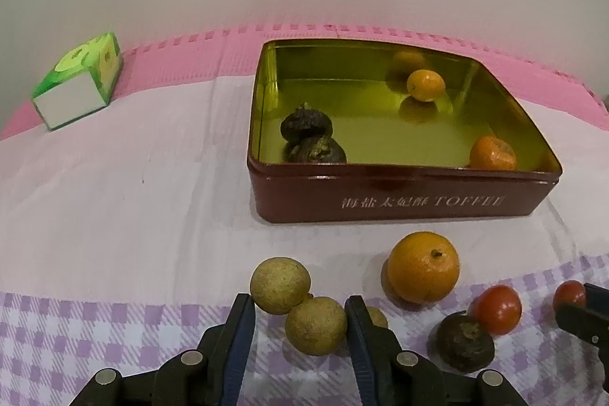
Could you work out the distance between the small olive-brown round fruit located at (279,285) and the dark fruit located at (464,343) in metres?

0.10 meters

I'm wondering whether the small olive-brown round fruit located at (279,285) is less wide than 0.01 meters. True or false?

False

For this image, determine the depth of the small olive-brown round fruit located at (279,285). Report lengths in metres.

0.11 meters

